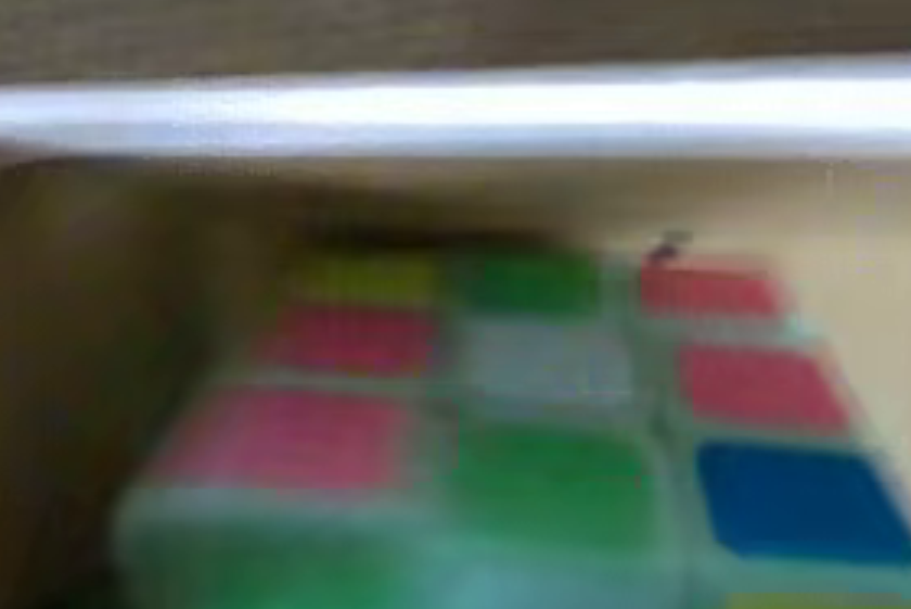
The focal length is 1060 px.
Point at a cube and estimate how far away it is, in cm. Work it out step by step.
Pixel: (561, 581)
Opposite edges: (440, 582), (677, 599)
Size in pixels = sqrt((677 - 440)**2 + (599 - 582)**2) = 238 px
Actual size ~ 1.5 cm
Depth = focal length * actual size / size in pixels = 1060 * 1.5 / 238 = 6.7 cm
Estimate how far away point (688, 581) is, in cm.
6.8
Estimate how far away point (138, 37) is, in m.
0.185
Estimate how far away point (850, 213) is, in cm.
15.7
